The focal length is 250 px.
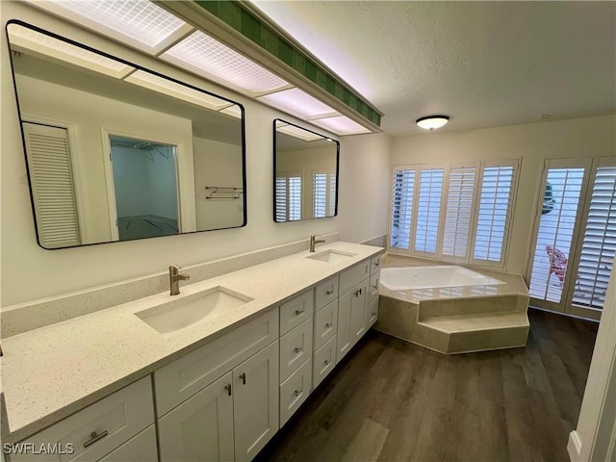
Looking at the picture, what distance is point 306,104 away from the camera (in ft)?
6.03

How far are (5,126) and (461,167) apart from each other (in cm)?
413

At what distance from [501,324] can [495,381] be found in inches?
26.7

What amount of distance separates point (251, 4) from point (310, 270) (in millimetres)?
1418

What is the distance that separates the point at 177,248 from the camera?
54.7 inches

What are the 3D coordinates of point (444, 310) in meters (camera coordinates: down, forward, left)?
(0.81, 2.56, -1.39)

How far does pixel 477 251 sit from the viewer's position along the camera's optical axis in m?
3.50

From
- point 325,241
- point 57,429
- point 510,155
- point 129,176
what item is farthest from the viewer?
point 510,155

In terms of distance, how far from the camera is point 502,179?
3.25m

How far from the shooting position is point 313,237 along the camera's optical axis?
229cm

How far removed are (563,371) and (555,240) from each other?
5.34 ft

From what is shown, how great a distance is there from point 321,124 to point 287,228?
102 cm

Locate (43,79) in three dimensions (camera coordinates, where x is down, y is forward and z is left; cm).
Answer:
(-56, 92, 97)

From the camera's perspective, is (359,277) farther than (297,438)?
Yes

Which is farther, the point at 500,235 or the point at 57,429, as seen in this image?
the point at 500,235

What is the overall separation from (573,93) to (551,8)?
1.49 m

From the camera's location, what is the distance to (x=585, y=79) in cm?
187

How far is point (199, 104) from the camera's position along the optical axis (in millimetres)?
1431

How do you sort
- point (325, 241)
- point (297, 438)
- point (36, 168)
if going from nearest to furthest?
point (36, 168) → point (297, 438) → point (325, 241)

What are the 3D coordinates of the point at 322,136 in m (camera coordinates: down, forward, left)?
(-0.93, 2.47, -0.15)

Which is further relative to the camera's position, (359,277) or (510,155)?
(510,155)

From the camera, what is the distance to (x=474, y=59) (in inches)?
63.6

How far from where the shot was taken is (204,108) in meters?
1.46
